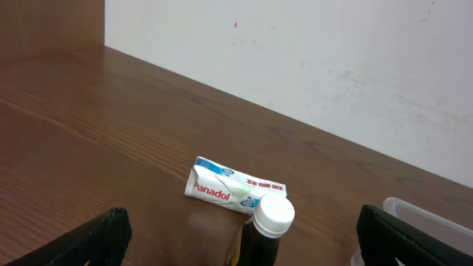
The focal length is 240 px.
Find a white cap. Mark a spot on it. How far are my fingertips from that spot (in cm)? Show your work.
Where the fingertips would meet: at (235, 218), depth ≈ 9.5 cm
White cap: at (275, 213), depth ≈ 18.4 cm
Ahead = object depth − fingertip depth = 18.4 − 9.5 = 8.9 cm
Right of the fingertips ≈ 2.9 cm
Down from the fingertips ≈ 2.7 cm
Straight-line distance = √(ahead² + right² + down²) = √(8.9² + 2.9² + 2.7²) = 9.7 cm
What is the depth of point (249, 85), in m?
0.621
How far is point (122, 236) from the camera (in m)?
0.090
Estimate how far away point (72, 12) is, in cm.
56.5
